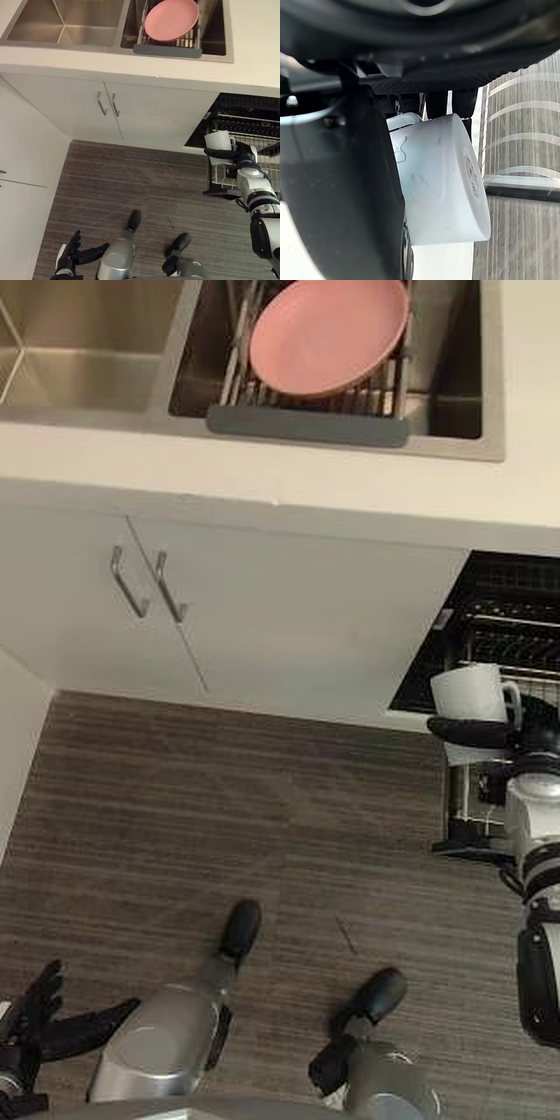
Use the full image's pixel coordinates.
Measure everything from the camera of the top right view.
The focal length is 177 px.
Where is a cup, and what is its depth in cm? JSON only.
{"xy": [438, 175], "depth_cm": 9.6}
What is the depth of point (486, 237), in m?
0.102
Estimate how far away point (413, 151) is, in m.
0.102
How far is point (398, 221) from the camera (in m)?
0.070
